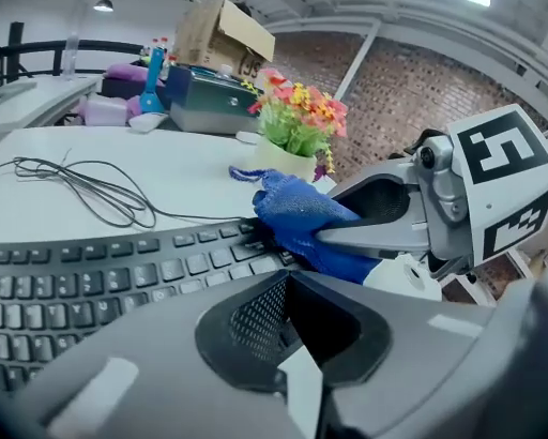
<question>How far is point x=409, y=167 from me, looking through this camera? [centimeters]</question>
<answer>11.4</answer>
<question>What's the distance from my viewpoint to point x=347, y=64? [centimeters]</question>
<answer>148.6</answer>
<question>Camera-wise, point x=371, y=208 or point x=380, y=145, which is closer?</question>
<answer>point x=371, y=208</answer>
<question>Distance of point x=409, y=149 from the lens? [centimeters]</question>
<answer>63.0</answer>
